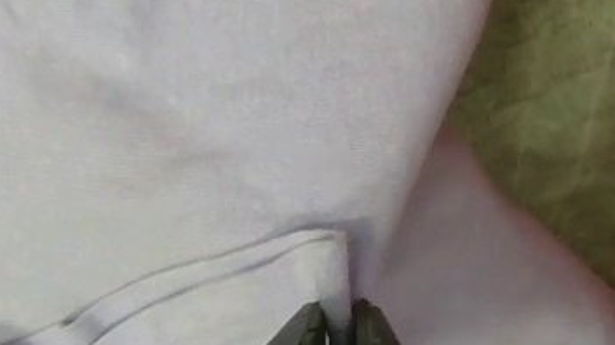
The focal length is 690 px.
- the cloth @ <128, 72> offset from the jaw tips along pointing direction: 81 millimeters
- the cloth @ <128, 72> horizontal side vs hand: Left
